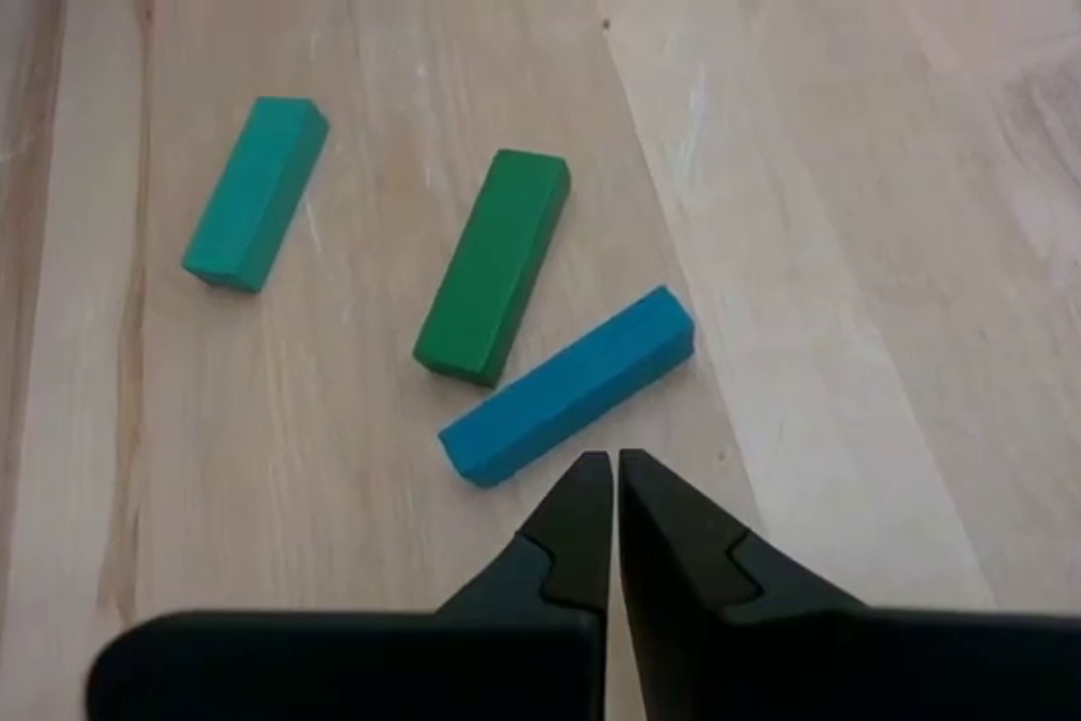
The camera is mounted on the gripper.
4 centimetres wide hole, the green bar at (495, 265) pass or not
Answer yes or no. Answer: Yes.
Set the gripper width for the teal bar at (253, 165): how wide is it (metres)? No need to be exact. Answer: About 0.03 metres.
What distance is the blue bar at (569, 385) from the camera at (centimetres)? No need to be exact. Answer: About 17 centimetres.
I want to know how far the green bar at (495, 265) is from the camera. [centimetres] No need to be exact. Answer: About 20 centimetres.
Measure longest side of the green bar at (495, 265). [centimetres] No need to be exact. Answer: About 8 centimetres.
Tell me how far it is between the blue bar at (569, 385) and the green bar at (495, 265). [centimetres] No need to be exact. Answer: About 5 centimetres.
